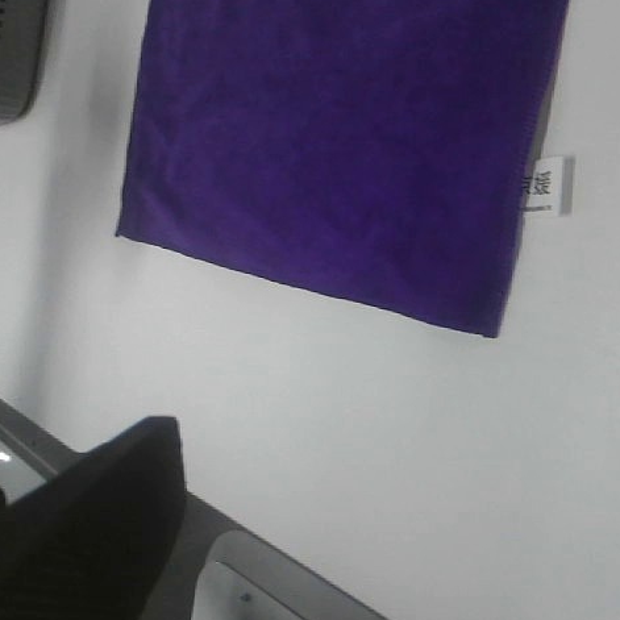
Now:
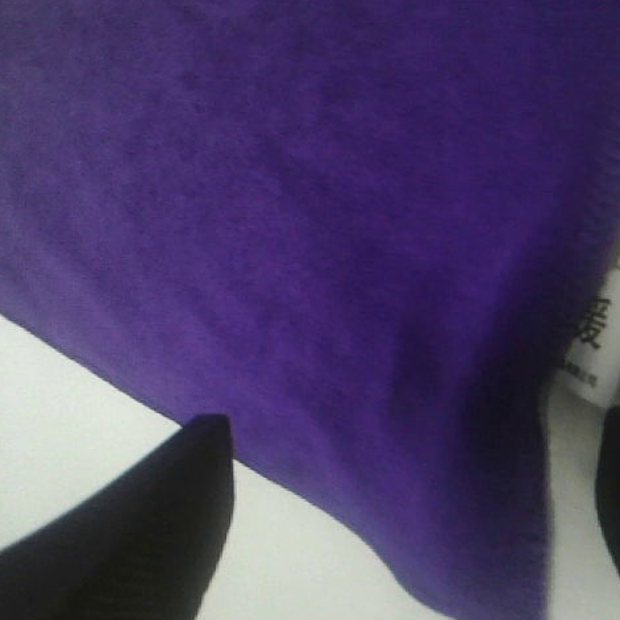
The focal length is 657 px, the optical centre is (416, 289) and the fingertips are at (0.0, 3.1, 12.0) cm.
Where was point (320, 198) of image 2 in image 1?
[403, 153]
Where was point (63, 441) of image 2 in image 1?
[239, 322]
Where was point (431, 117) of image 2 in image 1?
[457, 104]
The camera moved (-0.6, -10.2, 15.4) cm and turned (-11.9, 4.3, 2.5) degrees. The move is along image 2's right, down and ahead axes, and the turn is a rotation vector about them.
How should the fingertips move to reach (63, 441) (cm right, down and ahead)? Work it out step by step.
Same point in image 1: (239, 322)
Lens distortion: small
With the camera's turn undone = (239, 322) rotated by (11.9, -4.3, -2.5) degrees = (181, 193)
Shift in y = 193 - 441 = -248 px
Pixels from centre = 193 - 289 = -96 px
Depth = (focal length · move down - pixels from centre · move ahead) / shift = (657 · (-10.2) - (-96) · 15.4) / (-248) = (-6701.4 - (-1478.4)) / (-248) = -5223 / (-248) = 21.1 cm
Right of the camera ≈ -11.2 cm
Down from the camera ≈ 4.8 cm
From the fingertips = (right, down, depth) - fingertips = (-11.2, 4.8, 21.1) - (0.0, 3.1, 12.0) = (-11.2, 1.7, 9.1) cm
Between the fingers? no
